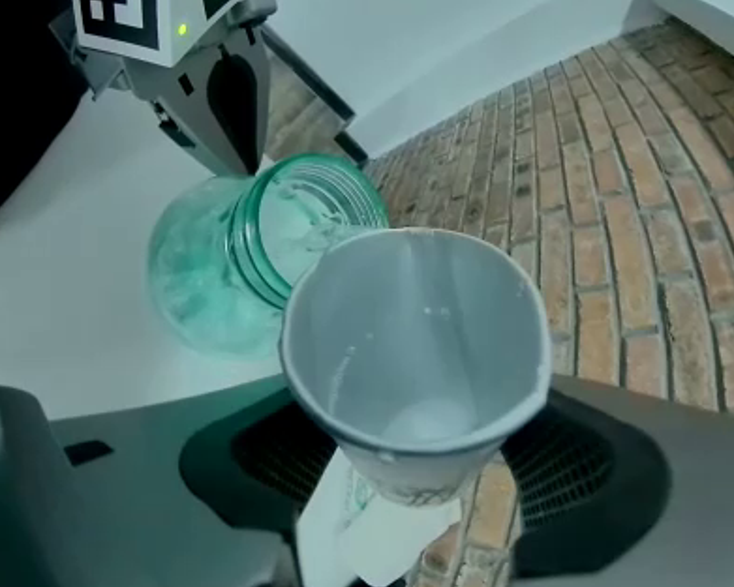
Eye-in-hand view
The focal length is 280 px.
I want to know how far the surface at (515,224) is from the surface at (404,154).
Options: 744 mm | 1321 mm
744 mm
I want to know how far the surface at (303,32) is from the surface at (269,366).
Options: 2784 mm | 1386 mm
1386 mm
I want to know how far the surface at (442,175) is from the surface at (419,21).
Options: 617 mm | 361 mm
617 mm
